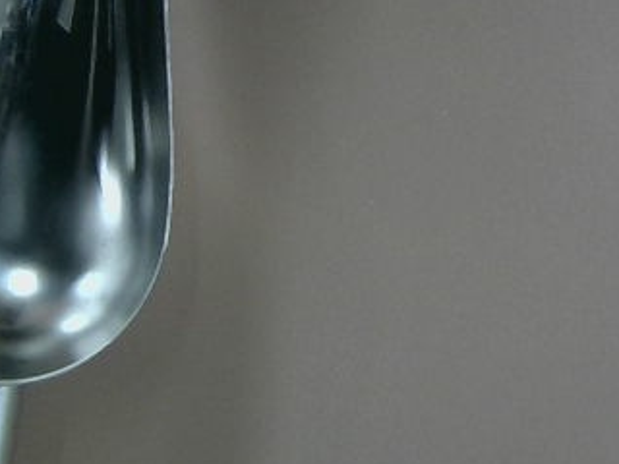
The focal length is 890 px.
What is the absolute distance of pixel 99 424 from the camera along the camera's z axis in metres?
0.344

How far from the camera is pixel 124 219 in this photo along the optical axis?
0.292 m

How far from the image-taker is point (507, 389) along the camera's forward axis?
1.062 ft

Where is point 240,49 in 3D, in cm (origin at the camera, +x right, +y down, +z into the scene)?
(-2.3, -6.3, 30.7)

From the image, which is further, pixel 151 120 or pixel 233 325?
pixel 233 325

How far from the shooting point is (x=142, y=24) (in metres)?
0.291

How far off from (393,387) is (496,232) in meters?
0.068

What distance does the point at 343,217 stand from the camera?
1.037 feet

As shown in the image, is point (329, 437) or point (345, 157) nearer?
point (345, 157)

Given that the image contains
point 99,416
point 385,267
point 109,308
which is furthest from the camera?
point 99,416

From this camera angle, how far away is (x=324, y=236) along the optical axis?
31.8cm

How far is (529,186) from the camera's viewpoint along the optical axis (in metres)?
0.306

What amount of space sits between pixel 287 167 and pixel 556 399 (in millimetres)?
128

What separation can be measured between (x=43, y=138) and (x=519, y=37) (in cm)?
15.8

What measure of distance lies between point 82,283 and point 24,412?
0.079m

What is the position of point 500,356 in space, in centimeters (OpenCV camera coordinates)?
(6.8, 4.5, 32.1)

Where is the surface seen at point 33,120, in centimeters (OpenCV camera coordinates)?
(-8.5, -3.5, 29.0)

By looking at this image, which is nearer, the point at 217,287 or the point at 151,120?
the point at 151,120

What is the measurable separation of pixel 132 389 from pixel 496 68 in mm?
174

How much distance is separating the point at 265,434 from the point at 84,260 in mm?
96

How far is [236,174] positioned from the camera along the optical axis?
1.040ft

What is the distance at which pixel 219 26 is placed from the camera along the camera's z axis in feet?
1.004

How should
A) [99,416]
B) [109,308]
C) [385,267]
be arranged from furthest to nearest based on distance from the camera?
[99,416] > [385,267] > [109,308]
